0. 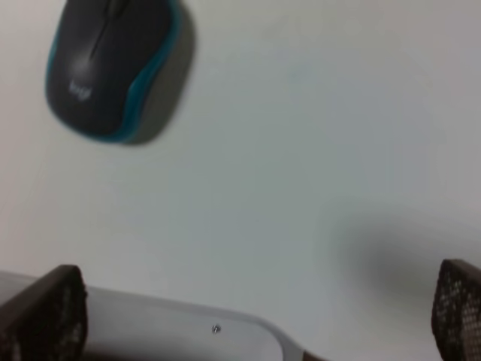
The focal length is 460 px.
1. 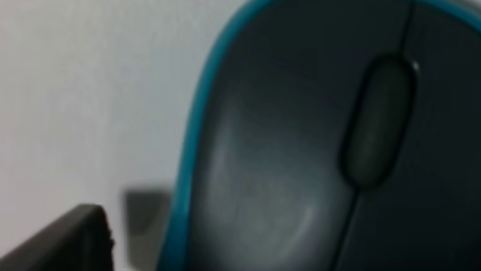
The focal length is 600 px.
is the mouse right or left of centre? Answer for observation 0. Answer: left
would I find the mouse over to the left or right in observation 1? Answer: right
